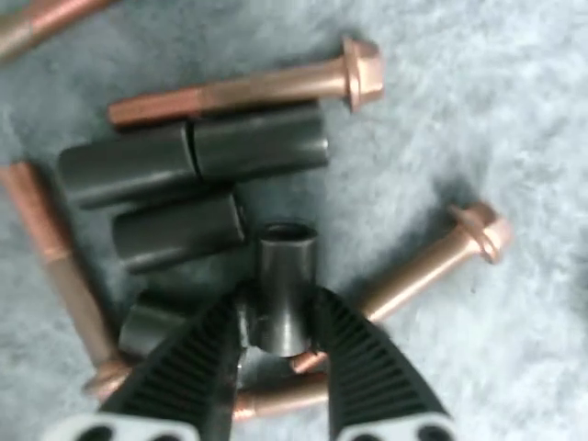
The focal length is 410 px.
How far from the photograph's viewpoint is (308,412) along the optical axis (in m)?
0.133

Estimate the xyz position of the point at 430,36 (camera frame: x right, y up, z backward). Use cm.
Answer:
(3.3, 4.9, -11.1)

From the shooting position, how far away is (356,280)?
12.5 cm

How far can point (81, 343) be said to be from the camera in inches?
4.98

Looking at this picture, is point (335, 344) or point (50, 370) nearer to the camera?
point (335, 344)

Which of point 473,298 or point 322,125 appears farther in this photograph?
point 473,298

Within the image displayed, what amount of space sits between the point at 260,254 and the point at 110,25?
0.238 feet

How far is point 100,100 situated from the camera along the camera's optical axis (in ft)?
0.375

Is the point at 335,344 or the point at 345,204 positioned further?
the point at 345,204

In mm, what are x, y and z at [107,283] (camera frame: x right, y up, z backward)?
(-59, -19, -124)

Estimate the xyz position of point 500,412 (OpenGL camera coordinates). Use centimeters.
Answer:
(6.2, -6.1, -13.3)

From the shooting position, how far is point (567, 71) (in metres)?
0.114

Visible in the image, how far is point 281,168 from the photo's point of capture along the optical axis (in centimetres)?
10.7

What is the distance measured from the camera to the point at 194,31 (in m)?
0.110

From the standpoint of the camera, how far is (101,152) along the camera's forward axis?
10.4cm

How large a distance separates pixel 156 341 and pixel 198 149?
5.4cm

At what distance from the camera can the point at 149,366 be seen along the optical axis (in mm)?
85

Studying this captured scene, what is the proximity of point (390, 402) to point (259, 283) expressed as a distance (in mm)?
44

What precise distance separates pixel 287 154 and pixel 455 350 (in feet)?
0.264

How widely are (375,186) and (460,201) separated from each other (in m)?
0.025

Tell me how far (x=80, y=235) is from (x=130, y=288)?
0.068ft
